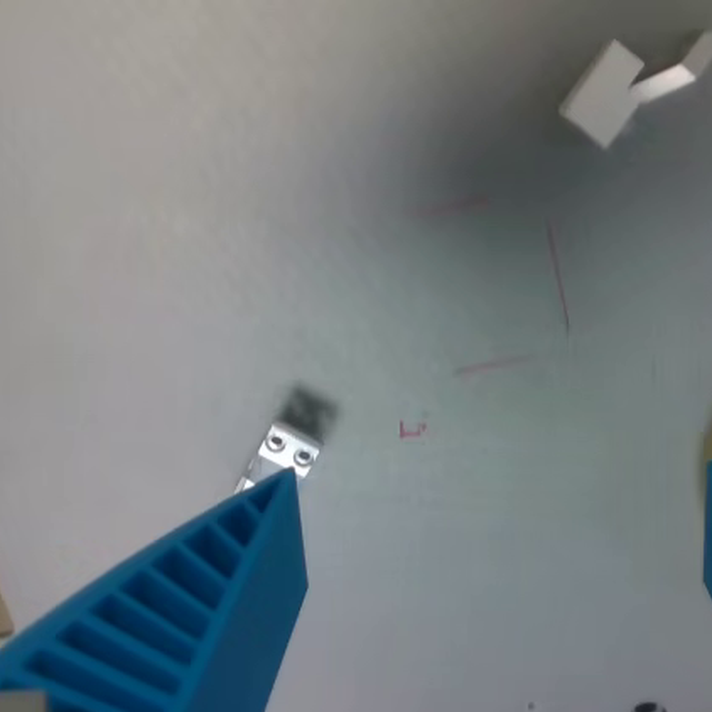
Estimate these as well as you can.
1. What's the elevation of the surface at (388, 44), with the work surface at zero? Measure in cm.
approximately 0.0 cm
